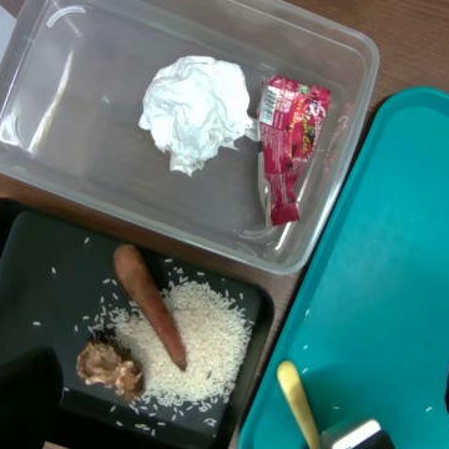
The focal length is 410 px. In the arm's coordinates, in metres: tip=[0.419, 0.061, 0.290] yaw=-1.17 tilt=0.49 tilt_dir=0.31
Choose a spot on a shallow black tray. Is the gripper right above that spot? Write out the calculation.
Shallow black tray: pixel (9, 293)
Going straight down, the gripper lands at: (240, 270)
Error right in the image ≈ -0.219 m
Error up in the image ≈ -0.024 m
Image right, in the arm's axes = (cos(yaw), sin(yaw)) = (cos(-1.17), sin(-1.17)) = (0.390, -0.921)
Image up, in the arm's axes = (-sin(yaw), cos(yaw)) = (0.921, 0.390)
Move = error right × image right + error up × image up = -0.219 × (0.390, -0.921) + (-0.024) × (0.921, 0.390) = (-0.108, 0.192) m
Target = tip + move = (0.419, 0.061) + (-0.108, 0.192) = (0.311, 0.253) m
Distance to move = √((-0.108)² + 0.192²) = 0.220 m
Lined up (within 0.02 m)? 0.220 ≥ 0.02, so no
